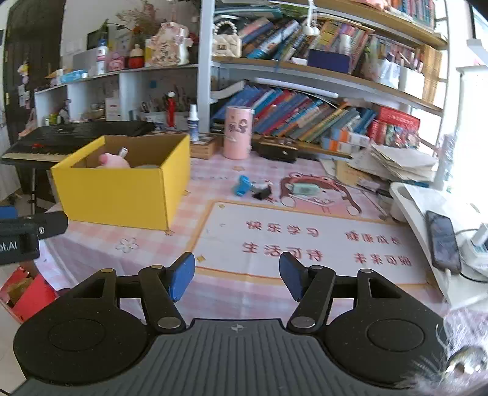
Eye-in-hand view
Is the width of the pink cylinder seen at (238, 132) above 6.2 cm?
yes
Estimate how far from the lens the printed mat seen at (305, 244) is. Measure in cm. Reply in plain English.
In this image, the depth of the printed mat seen at (305, 244) is roughly 37.1 cm.
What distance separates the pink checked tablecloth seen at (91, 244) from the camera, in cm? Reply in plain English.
The camera is separated from the pink checked tablecloth seen at (91, 244) by 32.6 cm.
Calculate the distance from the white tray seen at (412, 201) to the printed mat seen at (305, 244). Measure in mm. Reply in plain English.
From the white tray seen at (412, 201) to the printed mat seen at (305, 244) it is 292 mm.
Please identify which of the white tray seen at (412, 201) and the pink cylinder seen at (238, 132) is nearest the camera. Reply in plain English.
Between the white tray seen at (412, 201) and the pink cylinder seen at (238, 132), the one closer to the camera is the white tray.
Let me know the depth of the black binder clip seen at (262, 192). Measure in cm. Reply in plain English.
The z-distance from the camera to the black binder clip seen at (262, 192) is 48.7 cm.
